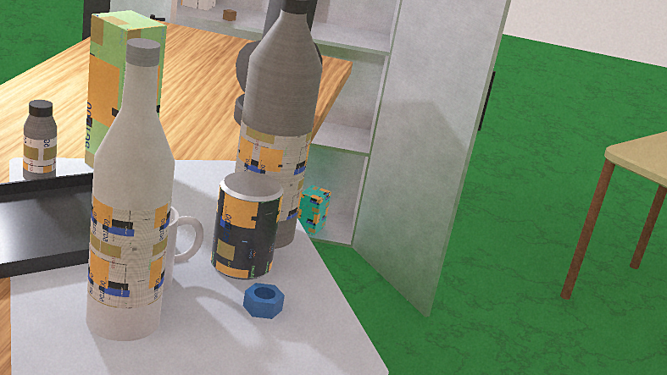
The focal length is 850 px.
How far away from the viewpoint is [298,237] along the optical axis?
1.120 m

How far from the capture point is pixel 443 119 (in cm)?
209.1

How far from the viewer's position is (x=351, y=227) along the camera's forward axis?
259.5 cm

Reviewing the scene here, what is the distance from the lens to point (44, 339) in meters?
0.842

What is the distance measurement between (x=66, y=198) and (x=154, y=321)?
305 mm

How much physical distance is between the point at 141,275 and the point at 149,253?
0.081 feet

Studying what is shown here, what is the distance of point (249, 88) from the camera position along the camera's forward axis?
1.009 meters

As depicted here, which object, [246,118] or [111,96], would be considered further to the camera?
[111,96]

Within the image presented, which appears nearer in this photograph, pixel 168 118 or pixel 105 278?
pixel 105 278

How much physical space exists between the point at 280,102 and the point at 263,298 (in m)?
0.228

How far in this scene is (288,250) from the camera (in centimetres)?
108.3

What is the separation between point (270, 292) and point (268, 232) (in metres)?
0.071

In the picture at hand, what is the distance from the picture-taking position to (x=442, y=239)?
6.999ft

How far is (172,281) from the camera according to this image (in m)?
0.974

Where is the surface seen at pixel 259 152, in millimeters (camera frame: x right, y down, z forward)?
(-88, -42, 1023)

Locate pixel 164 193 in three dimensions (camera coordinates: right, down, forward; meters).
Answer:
(-0.161, 0.006, 0.811)

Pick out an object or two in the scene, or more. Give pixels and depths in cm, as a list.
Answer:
- bottle (281, 108): 99.7 cm
- nut (264, 300): 93.3 cm
